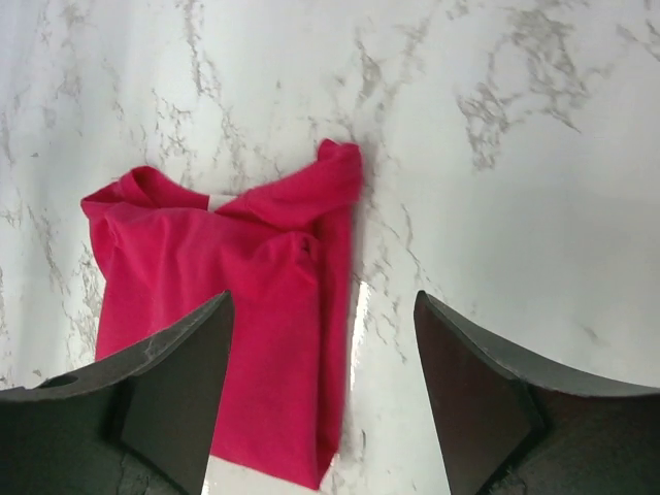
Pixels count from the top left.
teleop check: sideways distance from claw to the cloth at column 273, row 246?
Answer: Left by 1.2 in.
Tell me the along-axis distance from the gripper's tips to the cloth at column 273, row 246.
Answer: 3.2 in.
